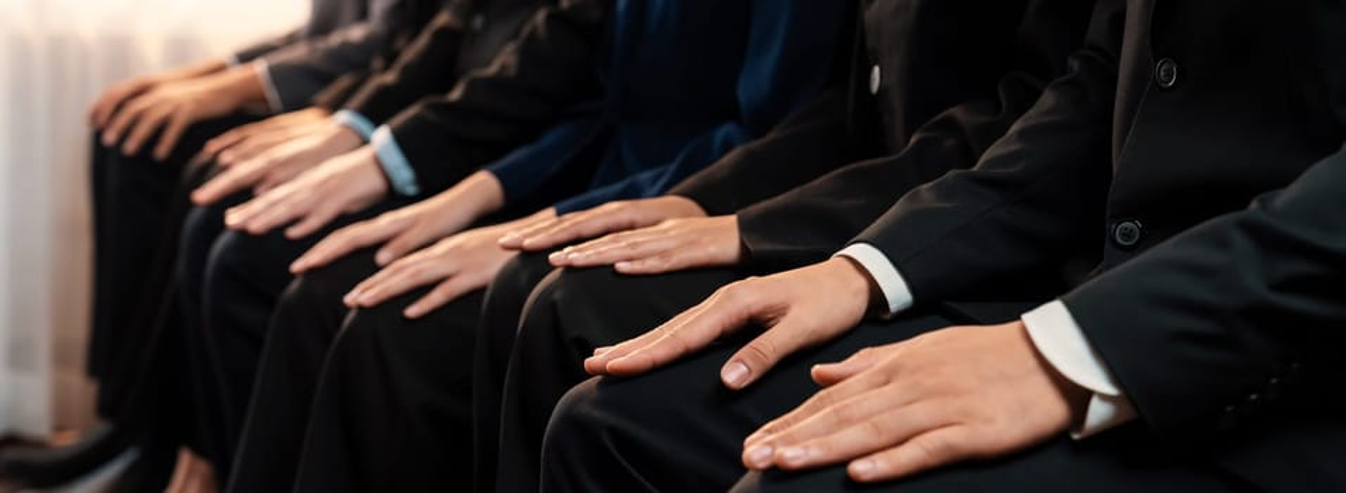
Prompt: From this vantage point, how far off is the white shirt cuff @ (1079,366)? Use a full sentence.
Response: As far as I can tell, the white shirt cuff @ (1079,366) is 1.34 m from the camera.

